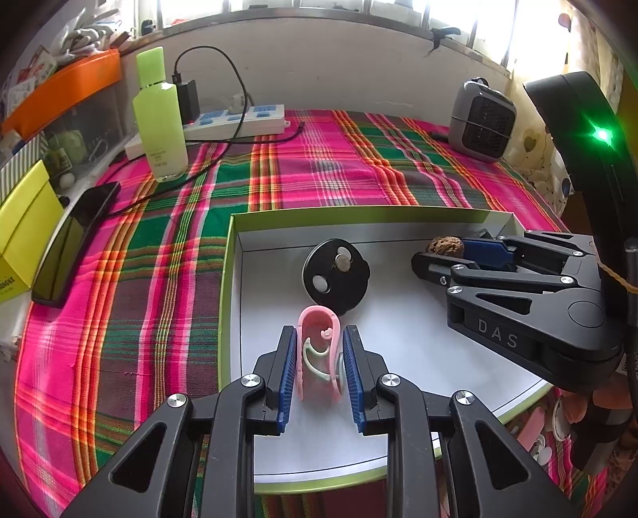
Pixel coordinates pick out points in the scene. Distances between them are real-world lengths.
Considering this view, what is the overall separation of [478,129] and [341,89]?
0.29 m

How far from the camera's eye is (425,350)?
0.437ft

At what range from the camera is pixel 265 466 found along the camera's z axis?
9.0 cm

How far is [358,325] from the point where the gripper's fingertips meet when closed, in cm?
2.6

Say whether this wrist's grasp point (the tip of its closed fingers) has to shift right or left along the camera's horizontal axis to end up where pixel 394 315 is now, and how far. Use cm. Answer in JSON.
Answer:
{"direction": "right", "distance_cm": 4.7}

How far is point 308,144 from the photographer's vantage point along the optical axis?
271 mm

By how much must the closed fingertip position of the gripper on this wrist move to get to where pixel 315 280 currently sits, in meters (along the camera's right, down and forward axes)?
(-0.002, -0.029, 0.003)

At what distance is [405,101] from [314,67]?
0.729 feet

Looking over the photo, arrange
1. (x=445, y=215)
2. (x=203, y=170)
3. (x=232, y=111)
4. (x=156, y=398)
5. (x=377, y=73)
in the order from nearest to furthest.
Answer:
(x=156, y=398) < (x=445, y=215) < (x=203, y=170) < (x=232, y=111) < (x=377, y=73)

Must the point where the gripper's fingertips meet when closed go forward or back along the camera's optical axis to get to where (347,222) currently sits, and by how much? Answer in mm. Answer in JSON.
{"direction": "forward", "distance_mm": 30}

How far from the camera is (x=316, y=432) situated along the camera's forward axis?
4.08 inches

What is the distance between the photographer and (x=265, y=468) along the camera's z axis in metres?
0.09

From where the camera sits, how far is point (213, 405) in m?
0.07

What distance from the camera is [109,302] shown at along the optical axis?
0.14 meters

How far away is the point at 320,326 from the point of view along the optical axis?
0.12m

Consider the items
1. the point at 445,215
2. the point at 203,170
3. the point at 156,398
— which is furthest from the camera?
the point at 203,170

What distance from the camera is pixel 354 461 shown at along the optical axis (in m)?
0.10

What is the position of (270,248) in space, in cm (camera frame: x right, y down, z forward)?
(-3.3, -1.6, 16.7)

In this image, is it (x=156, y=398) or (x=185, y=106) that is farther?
(x=185, y=106)

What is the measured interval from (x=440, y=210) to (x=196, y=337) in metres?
0.19

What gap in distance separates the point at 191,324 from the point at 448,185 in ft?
0.93

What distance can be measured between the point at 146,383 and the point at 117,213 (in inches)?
7.28

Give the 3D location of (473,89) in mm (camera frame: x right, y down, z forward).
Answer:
(233, -273, 237)

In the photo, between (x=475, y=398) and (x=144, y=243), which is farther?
(x=144, y=243)

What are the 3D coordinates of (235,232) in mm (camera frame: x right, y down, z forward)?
(-52, -24, 146)

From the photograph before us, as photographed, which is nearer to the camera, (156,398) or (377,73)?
(156,398)
